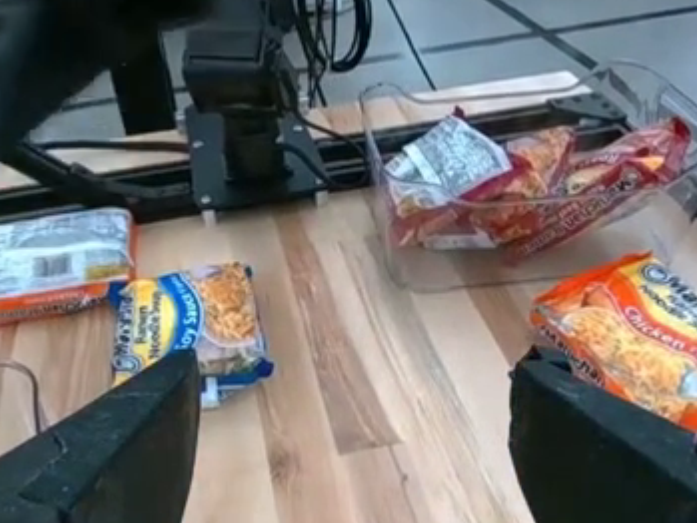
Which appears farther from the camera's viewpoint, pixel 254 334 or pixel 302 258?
pixel 302 258

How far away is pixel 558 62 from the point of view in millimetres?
2859

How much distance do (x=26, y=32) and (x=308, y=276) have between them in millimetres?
341

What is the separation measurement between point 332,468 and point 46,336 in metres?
0.255

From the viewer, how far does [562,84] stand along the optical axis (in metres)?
0.772

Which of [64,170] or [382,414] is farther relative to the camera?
[64,170]

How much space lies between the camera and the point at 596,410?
8.6 centimetres

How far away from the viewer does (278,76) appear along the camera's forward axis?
55.3 centimetres

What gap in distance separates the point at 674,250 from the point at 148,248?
0.443 meters

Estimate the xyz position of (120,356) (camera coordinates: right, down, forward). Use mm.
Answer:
(-157, 65, 436)

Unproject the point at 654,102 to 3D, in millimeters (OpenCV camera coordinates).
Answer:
(259, -136, 581)

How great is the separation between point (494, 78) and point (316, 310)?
2.461 metres

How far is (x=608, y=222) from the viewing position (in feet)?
1.640

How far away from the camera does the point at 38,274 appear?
1.660 feet

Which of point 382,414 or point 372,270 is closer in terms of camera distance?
point 382,414

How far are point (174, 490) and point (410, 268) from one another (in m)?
0.445

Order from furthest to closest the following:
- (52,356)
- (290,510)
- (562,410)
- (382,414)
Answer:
(52,356) → (382,414) → (290,510) → (562,410)

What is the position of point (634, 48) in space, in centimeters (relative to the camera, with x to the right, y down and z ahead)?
(123.2, -92.4, 294.9)

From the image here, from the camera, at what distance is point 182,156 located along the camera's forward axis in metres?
0.699

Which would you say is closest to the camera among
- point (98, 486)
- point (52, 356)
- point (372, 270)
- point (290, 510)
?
point (98, 486)

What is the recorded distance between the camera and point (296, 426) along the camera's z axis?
423 millimetres

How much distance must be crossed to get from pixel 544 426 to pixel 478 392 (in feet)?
1.175

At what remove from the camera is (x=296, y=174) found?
2.038 ft
